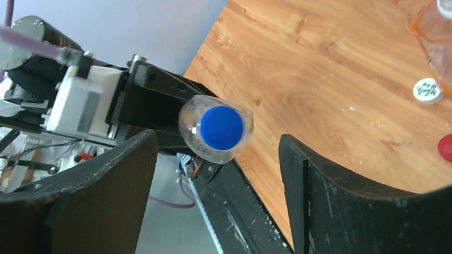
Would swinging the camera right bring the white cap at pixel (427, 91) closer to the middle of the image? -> Yes.
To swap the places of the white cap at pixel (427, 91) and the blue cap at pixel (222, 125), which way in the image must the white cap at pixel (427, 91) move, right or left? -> Left.
